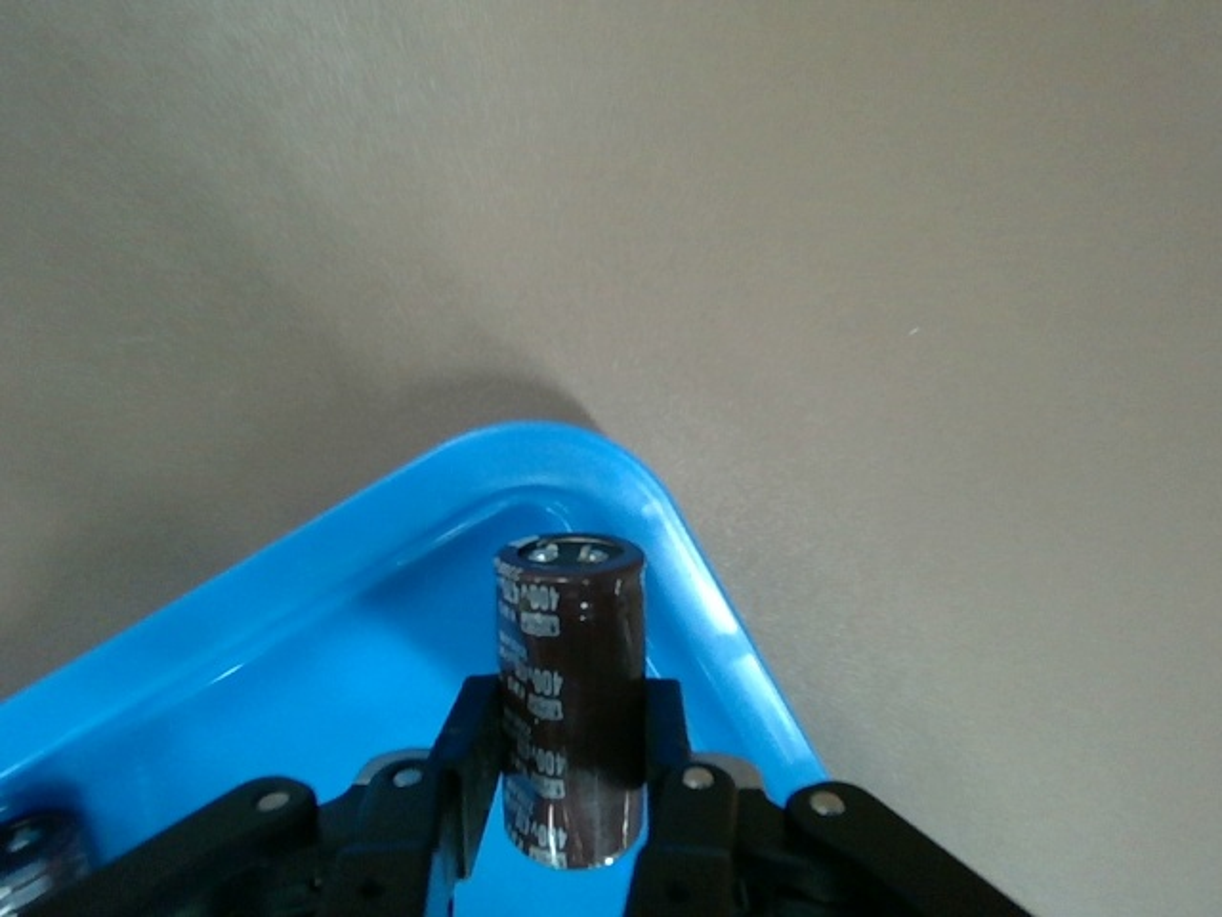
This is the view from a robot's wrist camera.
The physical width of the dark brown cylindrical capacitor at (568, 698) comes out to 3 centimetres.
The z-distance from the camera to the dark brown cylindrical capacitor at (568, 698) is 13 centimetres.
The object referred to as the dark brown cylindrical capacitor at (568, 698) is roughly 6 centimetres long.
